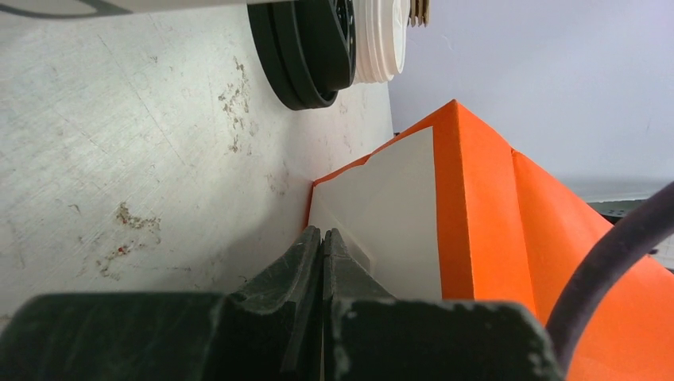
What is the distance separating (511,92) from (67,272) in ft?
2.515

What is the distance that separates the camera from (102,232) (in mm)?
79

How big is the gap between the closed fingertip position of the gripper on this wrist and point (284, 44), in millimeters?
84

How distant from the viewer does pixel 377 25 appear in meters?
0.242

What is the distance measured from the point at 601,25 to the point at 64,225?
30.82 inches

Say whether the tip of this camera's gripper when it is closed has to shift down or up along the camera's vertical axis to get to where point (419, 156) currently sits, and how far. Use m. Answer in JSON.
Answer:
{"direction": "up", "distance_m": 0.033}

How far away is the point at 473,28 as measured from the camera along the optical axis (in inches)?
24.27

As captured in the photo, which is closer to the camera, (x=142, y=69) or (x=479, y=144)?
(x=142, y=69)

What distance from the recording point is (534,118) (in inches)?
28.01

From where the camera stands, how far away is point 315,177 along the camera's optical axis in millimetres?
229

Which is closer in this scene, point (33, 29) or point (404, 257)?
point (33, 29)

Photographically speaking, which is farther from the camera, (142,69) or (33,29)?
(142,69)

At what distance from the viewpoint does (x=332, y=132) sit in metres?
0.270

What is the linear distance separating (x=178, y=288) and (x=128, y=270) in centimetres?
2.0

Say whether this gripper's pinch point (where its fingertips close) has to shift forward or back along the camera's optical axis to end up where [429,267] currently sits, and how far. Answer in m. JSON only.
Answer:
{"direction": "back", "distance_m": 0.027}

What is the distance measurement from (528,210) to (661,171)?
2.842 feet

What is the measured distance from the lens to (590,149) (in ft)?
2.424

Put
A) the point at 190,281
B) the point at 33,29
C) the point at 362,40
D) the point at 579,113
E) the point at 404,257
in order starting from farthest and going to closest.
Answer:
the point at 579,113 → the point at 362,40 → the point at 404,257 → the point at 190,281 → the point at 33,29

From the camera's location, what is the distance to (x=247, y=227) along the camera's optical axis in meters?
0.142

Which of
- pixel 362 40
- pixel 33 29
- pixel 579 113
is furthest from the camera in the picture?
pixel 579 113

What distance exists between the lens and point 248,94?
145 millimetres

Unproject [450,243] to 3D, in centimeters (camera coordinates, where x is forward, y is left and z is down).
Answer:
(12.2, -4.1, 1.7)

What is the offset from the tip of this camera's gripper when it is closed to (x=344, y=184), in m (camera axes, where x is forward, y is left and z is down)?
(0.027, -0.010, -0.022)

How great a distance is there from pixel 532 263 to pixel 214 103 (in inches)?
5.67

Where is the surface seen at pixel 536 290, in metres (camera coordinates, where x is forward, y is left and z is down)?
(0.140, -0.082, 0.039)

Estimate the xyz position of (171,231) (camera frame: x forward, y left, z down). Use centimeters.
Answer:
(10.0, 4.8, 1.1)

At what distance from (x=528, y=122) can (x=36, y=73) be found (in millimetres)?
812
